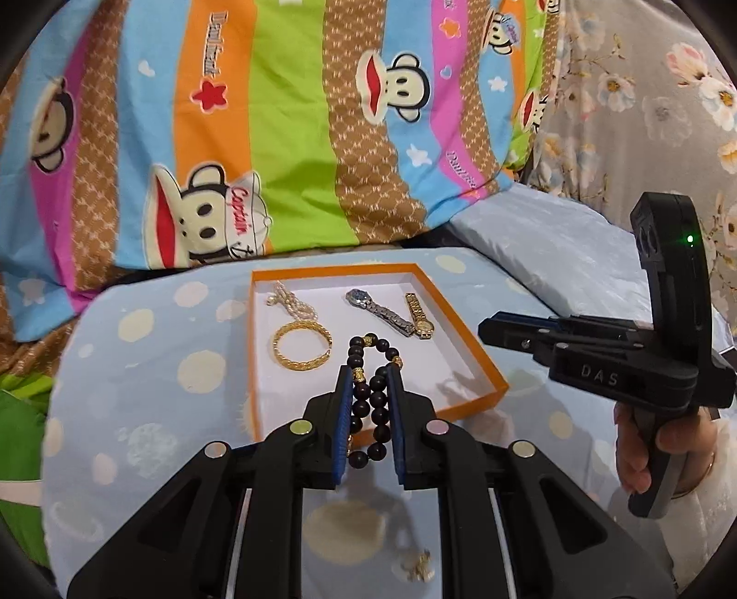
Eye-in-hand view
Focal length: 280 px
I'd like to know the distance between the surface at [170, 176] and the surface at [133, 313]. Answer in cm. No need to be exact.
About 20 cm.
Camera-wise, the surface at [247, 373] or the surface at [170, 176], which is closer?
The surface at [247, 373].
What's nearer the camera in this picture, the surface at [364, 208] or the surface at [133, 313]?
The surface at [133, 313].
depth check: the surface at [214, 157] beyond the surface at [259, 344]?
Yes.
